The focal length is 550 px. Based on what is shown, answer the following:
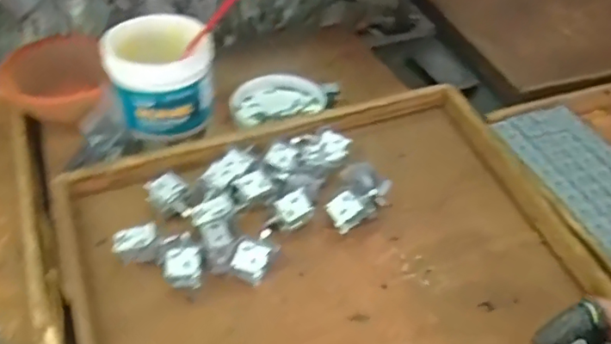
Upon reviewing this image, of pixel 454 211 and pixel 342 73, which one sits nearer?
pixel 454 211

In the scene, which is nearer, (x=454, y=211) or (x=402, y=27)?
(x=454, y=211)

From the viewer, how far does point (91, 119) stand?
67.0 cm

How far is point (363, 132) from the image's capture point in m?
0.729

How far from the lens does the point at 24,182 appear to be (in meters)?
0.630

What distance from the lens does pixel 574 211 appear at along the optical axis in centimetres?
63.8

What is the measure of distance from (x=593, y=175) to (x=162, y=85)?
0.530 metres

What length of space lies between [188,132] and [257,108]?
0.122m

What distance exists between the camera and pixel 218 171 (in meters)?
0.600

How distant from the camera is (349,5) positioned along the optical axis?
1240 millimetres

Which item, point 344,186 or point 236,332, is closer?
point 236,332

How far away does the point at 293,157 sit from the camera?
2.071 feet

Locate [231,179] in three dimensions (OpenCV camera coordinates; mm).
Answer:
(-81, 8, 600)

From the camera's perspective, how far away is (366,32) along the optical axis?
110.3 cm

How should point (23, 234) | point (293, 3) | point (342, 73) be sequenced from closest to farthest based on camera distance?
point (23, 234), point (342, 73), point (293, 3)

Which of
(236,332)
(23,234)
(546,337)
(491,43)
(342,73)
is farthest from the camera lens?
(491,43)

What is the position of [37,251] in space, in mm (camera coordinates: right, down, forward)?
(-269, 80, 556)

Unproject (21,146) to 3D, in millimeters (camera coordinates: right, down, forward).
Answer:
(-342, -31, 667)

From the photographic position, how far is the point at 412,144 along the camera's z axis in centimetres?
72.2

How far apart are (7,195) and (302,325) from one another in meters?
0.374

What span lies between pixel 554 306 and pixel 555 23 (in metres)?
0.652

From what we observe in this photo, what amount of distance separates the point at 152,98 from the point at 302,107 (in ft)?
0.715

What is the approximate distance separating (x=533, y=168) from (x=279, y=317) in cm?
37.5
